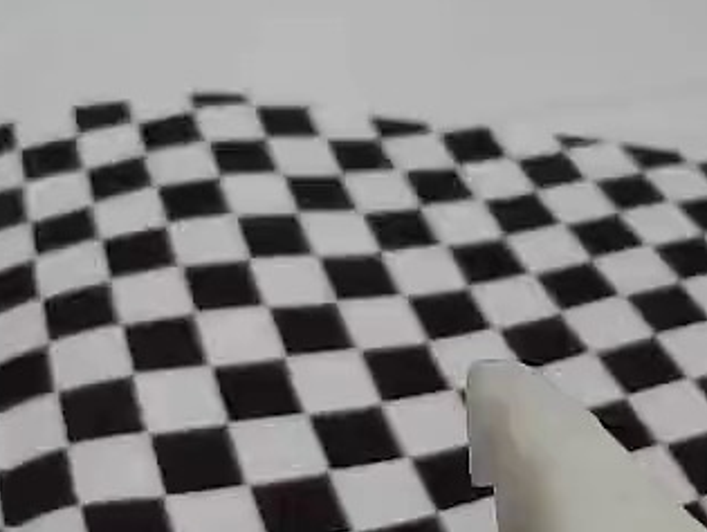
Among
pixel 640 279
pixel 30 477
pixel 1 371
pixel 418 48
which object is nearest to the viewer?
pixel 30 477

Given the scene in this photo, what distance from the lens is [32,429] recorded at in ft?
0.98

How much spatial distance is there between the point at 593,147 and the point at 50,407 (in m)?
0.21

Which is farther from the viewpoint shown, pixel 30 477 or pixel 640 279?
pixel 640 279

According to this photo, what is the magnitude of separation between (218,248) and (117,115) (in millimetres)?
85

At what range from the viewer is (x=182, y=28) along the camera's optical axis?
475 millimetres

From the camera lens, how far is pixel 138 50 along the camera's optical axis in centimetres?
45.9

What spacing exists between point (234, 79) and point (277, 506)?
0.673 ft

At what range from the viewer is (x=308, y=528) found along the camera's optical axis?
27.8 centimetres

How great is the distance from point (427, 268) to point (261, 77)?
123mm

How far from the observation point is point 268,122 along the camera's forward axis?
0.42 metres

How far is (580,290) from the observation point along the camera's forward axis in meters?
0.35

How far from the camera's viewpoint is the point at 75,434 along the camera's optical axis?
29.5 cm

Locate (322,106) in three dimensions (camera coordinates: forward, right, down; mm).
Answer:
(430, -11, -56)

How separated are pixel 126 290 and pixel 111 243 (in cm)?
2.4

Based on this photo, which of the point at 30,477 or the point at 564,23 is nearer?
the point at 30,477

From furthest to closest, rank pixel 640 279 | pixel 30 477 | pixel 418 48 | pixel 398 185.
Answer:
1. pixel 418 48
2. pixel 398 185
3. pixel 640 279
4. pixel 30 477

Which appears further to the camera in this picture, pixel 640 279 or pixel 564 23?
pixel 564 23

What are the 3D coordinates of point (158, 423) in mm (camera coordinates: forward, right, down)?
(300, -48, 39)

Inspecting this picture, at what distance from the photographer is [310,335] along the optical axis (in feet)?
1.09

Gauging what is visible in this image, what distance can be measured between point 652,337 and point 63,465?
16.2 centimetres

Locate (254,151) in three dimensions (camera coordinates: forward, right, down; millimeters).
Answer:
(402, -32, -37)

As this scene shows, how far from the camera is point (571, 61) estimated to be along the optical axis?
467 millimetres
